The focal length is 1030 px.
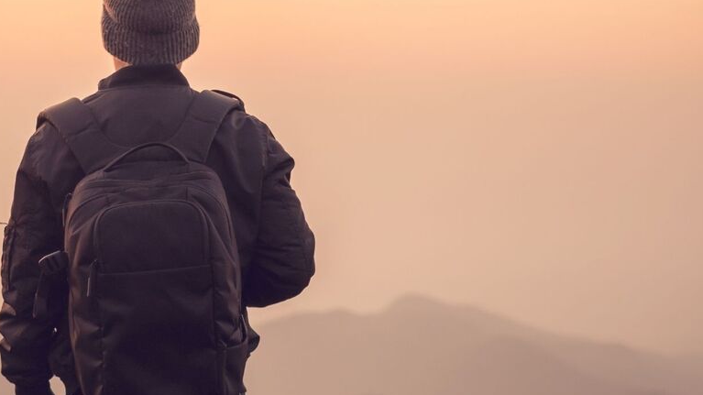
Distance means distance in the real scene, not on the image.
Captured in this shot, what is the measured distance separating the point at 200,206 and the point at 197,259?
0.40 feet

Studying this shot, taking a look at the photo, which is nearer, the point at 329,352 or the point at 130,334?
the point at 130,334

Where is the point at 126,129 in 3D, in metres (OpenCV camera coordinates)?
(-0.54, -0.16, 2.45)

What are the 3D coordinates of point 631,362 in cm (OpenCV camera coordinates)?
(2050, 1212, 7675)

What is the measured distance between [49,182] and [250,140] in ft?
1.62

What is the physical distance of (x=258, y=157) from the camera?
8.31 ft

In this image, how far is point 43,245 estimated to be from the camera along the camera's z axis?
2.50 metres

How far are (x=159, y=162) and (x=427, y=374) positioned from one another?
7909 cm

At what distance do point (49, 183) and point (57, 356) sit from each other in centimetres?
44

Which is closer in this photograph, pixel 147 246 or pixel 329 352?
pixel 147 246

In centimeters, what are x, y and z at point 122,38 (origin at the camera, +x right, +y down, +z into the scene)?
(-57, -40, 254)

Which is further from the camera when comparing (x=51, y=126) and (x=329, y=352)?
(x=329, y=352)

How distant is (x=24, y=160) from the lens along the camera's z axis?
2.49 metres

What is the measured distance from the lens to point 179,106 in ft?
8.17

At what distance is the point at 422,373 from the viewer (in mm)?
79907

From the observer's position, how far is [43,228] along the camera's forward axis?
2492 mm

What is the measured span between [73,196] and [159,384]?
48 cm

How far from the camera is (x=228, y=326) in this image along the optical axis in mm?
2384

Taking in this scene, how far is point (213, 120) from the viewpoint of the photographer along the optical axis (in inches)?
98.0

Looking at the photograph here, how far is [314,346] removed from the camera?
73091 mm

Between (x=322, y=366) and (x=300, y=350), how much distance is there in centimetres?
256
